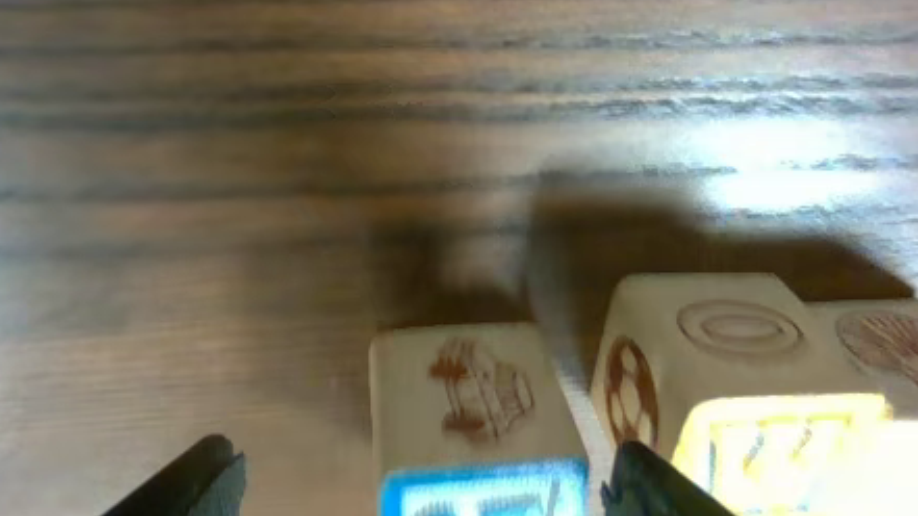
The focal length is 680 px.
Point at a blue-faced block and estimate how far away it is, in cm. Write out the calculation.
Pixel: (479, 448)
Opposite edges: (380, 464), (583, 452)
Size in the image = sqrt((583 - 380)^2 + (464 - 452)^2) = 203 px
True size: about 2.8 cm
Distance = focal length * true size / size in the image = 680 * 2.8 / 203 = 9.4 cm
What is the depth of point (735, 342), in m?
0.10
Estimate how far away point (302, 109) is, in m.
0.10
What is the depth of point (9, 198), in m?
0.10
